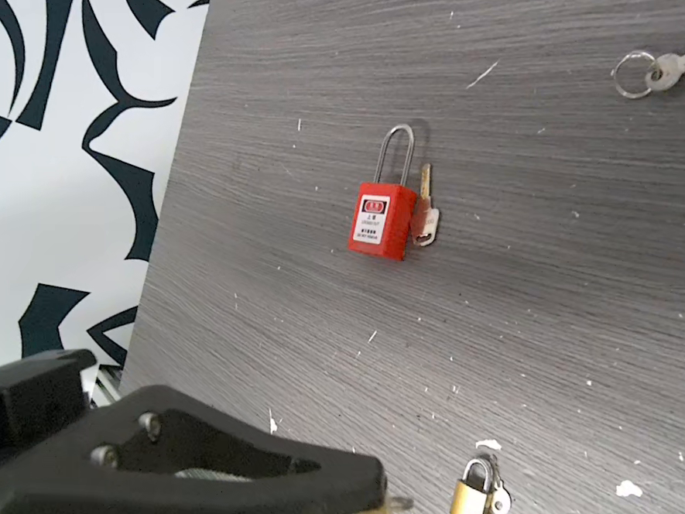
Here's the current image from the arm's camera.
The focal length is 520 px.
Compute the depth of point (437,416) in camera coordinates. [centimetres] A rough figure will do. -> Its depth is about 31 centimetres.
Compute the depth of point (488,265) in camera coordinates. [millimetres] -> I'd estimate 310 millimetres.
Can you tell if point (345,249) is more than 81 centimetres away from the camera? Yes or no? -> No.
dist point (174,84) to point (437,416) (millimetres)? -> My estimate is 579 millimetres.
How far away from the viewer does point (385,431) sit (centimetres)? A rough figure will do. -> 34 centimetres, roughly.
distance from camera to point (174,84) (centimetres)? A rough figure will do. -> Roughly 73 centimetres.
